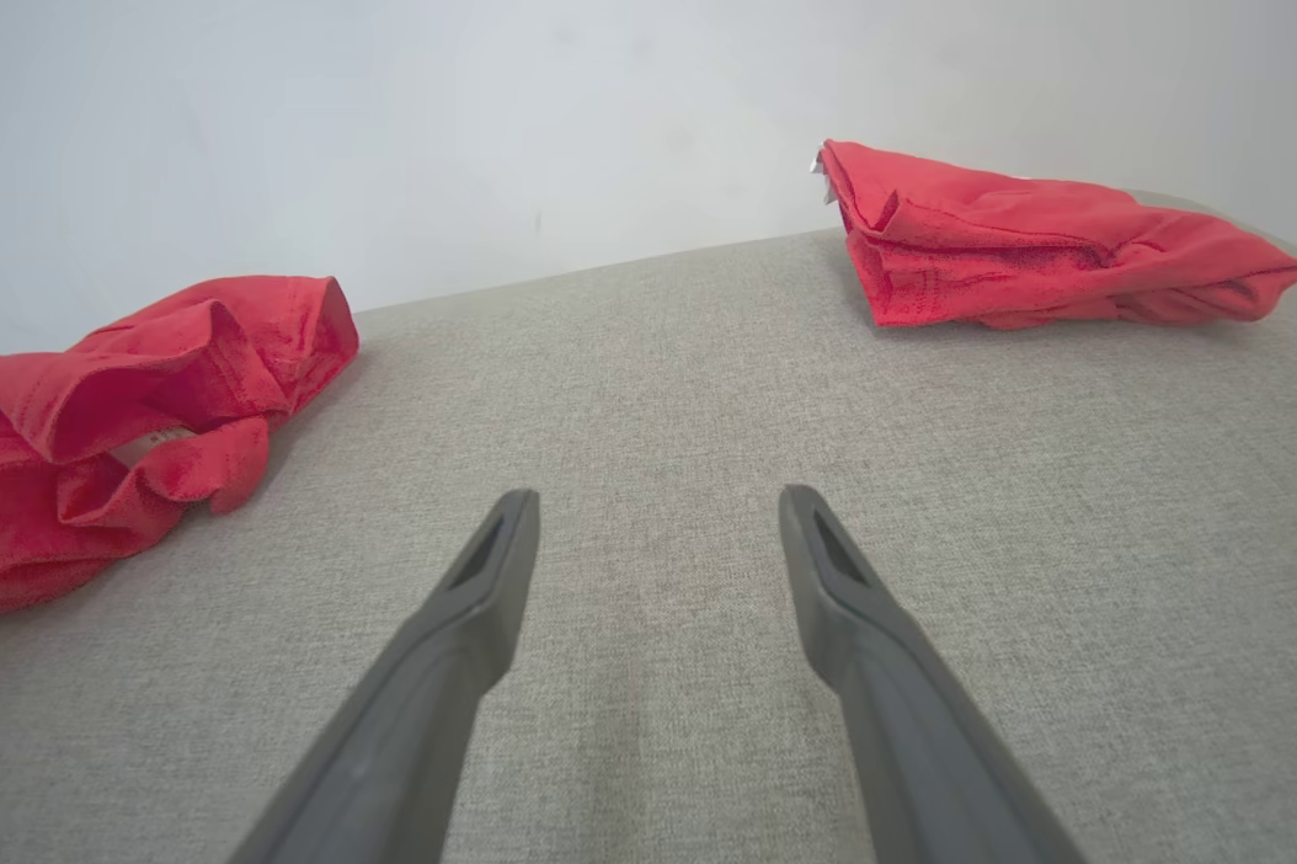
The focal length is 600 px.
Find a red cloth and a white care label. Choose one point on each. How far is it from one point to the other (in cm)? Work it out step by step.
Red cloth: pixel (20, 506), depth ≈ 19.7 cm
White care label: pixel (129, 453), depth ≈ 22.0 cm
Difference in the image plane ≈ 2.8 cm
Depth difference = 22.0 − 19.7 = 2.3 cm
Distance = √(difference in the image plane² + depth difference²) = √(2.8² + 2.3²) = 3.6 cm
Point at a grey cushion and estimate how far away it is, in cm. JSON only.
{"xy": [1147, 502], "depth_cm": 17.7}
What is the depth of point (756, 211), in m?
0.553
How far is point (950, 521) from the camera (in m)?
0.183
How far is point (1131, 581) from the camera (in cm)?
16.0
